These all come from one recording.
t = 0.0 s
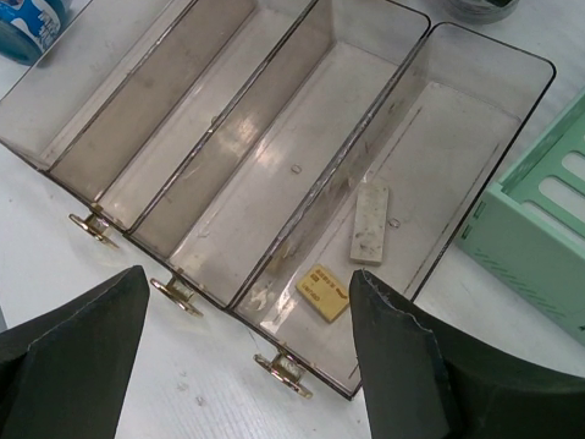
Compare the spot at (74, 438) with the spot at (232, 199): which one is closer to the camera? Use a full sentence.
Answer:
In this photo, of the spot at (74, 438) and the spot at (232, 199), the one closer to the camera is the spot at (74, 438).
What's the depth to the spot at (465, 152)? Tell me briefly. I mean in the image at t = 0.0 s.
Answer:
The spot at (465, 152) sits 13 inches from the camera.
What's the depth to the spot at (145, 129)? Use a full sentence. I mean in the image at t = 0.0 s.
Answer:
The picture puts the spot at (145, 129) at a depth of 14 inches.
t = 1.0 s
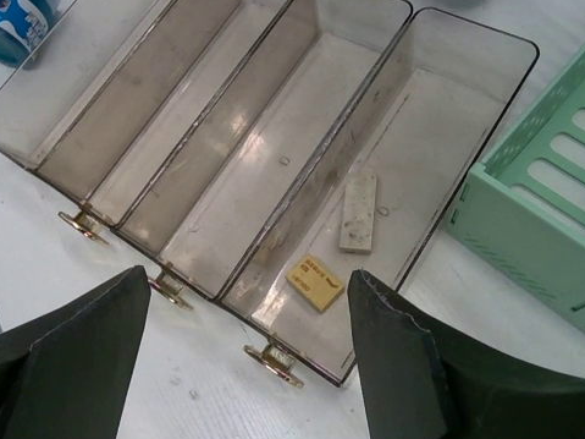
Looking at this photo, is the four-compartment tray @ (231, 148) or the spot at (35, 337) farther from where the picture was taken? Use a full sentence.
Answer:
Depth comparison of the four-compartment tray @ (231, 148) and the spot at (35, 337): the farther is the four-compartment tray @ (231, 148).
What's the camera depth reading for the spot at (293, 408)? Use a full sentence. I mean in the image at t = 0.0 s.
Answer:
Looking through the camera, the spot at (293, 408) is about 12 inches away.
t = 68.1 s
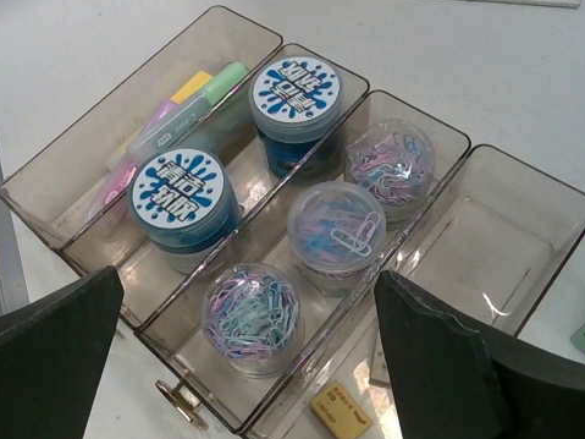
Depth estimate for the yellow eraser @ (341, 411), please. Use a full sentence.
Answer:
The z-distance from the camera to the yellow eraser @ (341, 411) is 11 inches.
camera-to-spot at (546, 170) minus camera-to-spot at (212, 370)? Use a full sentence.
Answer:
The spot at (546, 170) is more remote from the camera than the spot at (212, 370) by 2 inches.
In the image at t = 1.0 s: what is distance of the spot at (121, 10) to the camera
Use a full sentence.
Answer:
From where the picture was taken, the spot at (121, 10) is about 16 inches away.
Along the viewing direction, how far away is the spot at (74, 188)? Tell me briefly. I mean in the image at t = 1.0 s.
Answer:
The depth at the spot at (74, 188) is 14 inches.
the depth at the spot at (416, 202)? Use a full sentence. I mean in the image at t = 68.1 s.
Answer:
The spot at (416, 202) has a depth from the camera of 12 inches.
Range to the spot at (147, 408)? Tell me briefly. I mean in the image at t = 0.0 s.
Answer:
The spot at (147, 408) is at a depth of 12 inches.
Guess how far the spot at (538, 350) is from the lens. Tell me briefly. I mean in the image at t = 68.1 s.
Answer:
The spot at (538, 350) is at a depth of 4 inches.
